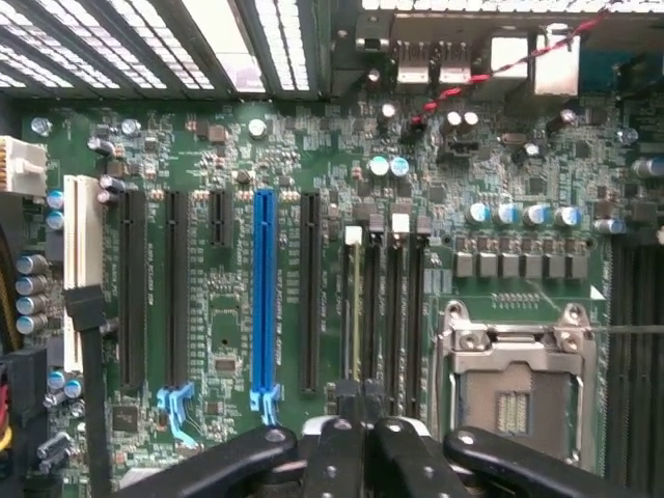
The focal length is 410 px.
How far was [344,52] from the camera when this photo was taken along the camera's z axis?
6.84 inches

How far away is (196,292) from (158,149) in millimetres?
69

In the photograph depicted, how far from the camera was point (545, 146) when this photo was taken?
0.189 meters

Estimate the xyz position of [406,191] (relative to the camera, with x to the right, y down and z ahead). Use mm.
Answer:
(35, -29, 188)

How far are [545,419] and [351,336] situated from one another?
0.325ft

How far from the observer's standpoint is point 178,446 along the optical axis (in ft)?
0.632

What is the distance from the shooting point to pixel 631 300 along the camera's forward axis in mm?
189

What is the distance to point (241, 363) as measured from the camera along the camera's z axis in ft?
0.630

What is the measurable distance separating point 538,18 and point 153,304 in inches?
7.89

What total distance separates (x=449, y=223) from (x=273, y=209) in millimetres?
81

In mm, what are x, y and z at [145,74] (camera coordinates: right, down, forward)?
(-74, -72, 161)

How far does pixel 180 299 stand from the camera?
0.187m

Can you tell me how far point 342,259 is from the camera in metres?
0.189

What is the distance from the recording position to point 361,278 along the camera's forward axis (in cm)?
18.8

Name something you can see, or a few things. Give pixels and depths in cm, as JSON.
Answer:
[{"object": "green motherboard", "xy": [227, 343], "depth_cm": 19.2}, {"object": "open processor socket", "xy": [514, 383], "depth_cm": 18.8}, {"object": "ram stick", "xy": [356, 311], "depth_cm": 18.8}]
